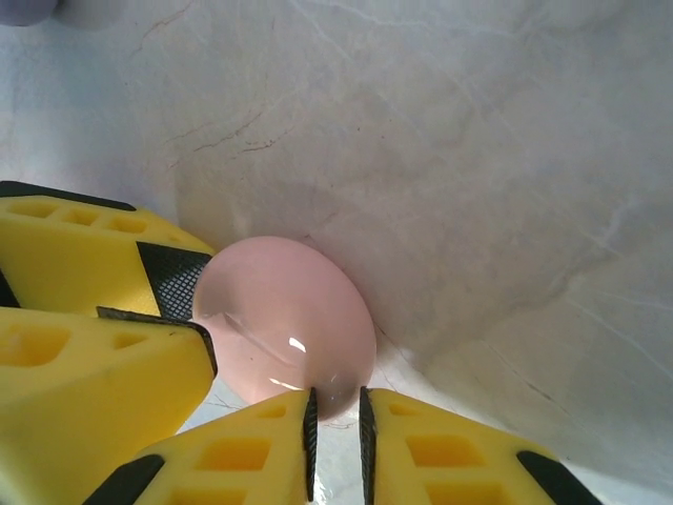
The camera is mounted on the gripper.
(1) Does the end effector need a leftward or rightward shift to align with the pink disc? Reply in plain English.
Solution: Aligning the TCP with the pink disc requires a shift to the left.
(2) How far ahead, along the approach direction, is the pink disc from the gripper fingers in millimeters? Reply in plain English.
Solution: For the fingertips to be even with the pink disc, the arm must advance 7 mm.
